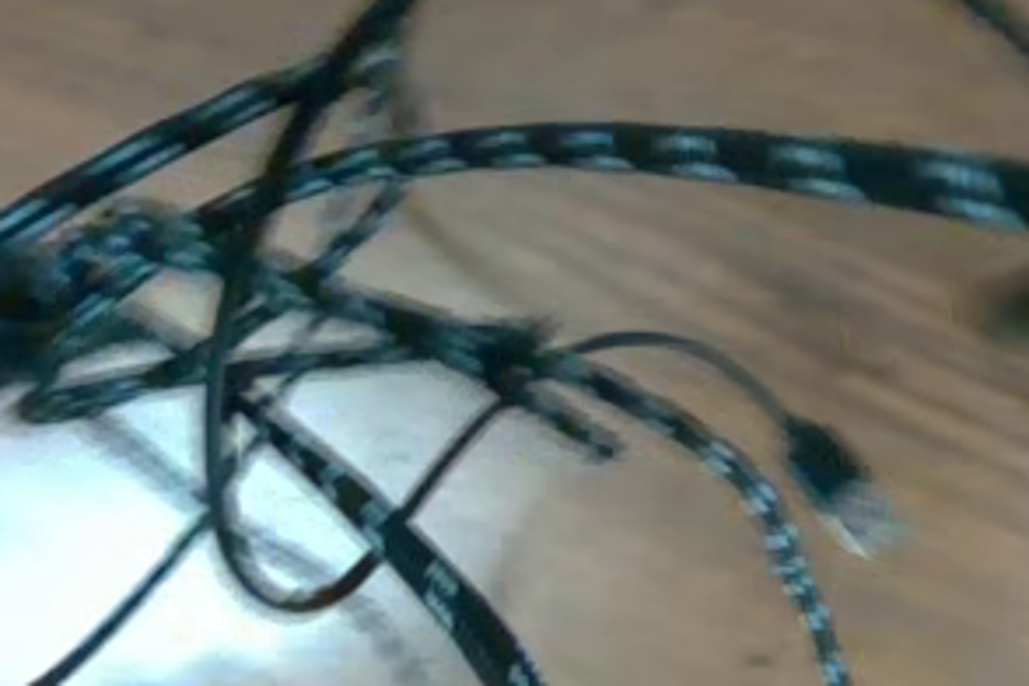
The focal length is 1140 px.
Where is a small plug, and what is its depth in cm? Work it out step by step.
Position in the image: (834, 481)
Opposite edges: (789, 424), (891, 549)
Size in the image = sqrt((891 - 789)^2 + (549 - 424)^2) = 161 px
True size ≈ 4.2 cm
Depth = focal length * true size / size in the image = 1140 * 4.2 / 161 = 29.7 cm
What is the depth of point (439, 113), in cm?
35.3
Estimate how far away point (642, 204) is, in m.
0.323
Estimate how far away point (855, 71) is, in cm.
29.0
